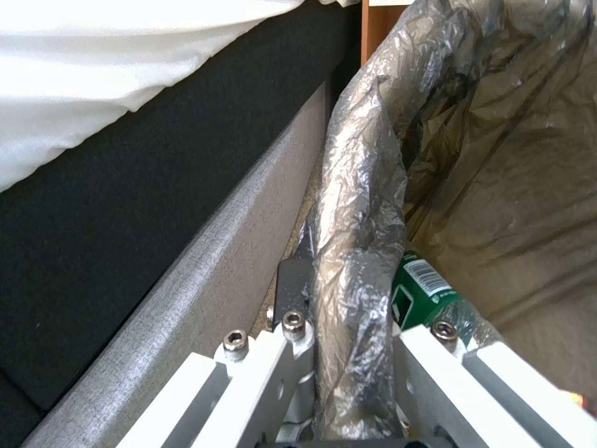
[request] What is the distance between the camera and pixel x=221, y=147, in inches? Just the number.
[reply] 17.9
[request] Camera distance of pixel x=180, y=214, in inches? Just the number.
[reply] 16.3
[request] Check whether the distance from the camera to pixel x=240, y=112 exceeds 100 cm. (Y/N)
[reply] N
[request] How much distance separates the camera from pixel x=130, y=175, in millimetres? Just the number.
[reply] 325
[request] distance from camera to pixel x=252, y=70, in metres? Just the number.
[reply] 0.462
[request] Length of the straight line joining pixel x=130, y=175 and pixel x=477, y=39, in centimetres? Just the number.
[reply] 32.3
